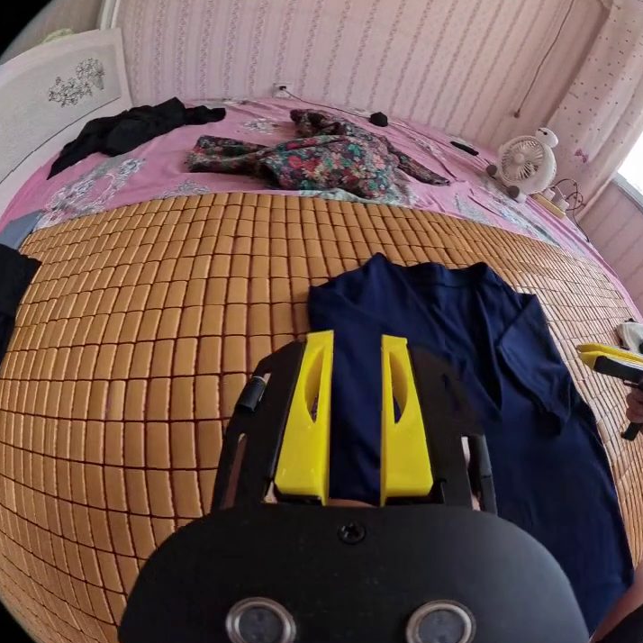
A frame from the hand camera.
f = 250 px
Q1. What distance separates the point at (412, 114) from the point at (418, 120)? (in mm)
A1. About 55 mm

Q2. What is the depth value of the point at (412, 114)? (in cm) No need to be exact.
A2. About 114 cm

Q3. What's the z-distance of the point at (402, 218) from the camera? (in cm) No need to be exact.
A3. About 42 cm

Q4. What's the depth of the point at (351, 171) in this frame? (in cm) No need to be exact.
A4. About 43 cm

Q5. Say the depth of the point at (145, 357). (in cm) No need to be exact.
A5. About 22 cm

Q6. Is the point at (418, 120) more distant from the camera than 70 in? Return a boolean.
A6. False

